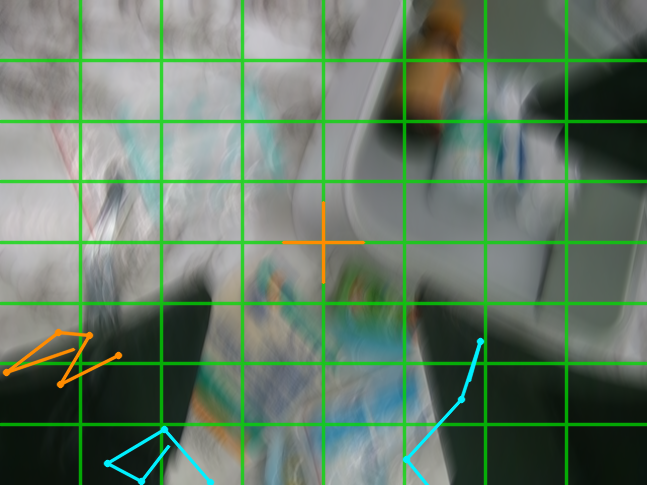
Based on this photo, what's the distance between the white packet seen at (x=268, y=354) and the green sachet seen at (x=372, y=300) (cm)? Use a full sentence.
Going straight from the white packet seen at (x=268, y=354) to the green sachet seen at (x=372, y=300) covers 7.9 cm.
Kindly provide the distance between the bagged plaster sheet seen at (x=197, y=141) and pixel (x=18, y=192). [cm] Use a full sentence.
The straight-line distance between the bagged plaster sheet seen at (x=197, y=141) and pixel (x=18, y=192) is 10.0 cm.
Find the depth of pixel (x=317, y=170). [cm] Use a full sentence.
Pixel (x=317, y=170) has a depth from the camera of 22.5 cm.
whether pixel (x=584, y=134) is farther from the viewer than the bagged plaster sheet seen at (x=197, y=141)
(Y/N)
N
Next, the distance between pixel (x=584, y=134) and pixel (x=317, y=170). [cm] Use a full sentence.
As the crow flies, pixel (x=584, y=134) to pixel (x=317, y=170) is 14.0 cm.
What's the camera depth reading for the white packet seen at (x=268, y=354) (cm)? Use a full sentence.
The depth of the white packet seen at (x=268, y=354) is 25.1 cm.
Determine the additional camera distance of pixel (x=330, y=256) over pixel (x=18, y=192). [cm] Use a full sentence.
With pixel (x=18, y=192) set to zero depth, pixel (x=330, y=256) sits at 6.5 cm.
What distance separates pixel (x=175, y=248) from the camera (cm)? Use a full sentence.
Measured from the camera, pixel (x=175, y=248) is 24.2 cm away.
